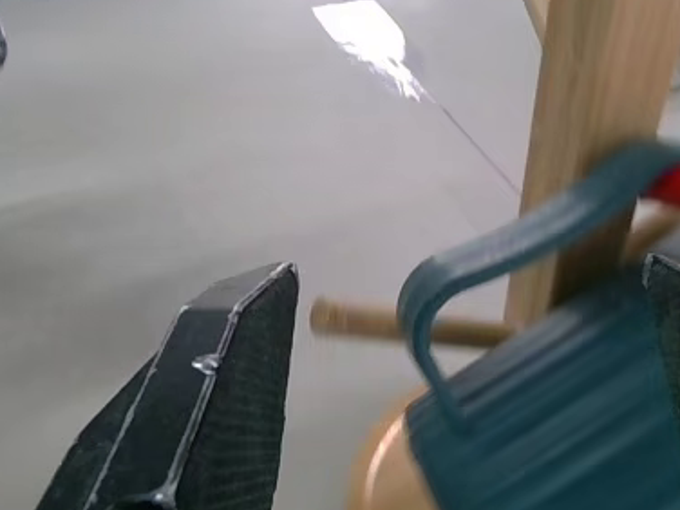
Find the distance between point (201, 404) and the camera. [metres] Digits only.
0.068
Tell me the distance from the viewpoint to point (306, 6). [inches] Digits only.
24.7
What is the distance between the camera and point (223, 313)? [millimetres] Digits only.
80
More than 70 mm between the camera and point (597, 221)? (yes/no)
Yes
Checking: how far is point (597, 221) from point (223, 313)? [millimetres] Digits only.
113
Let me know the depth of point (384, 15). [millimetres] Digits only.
607
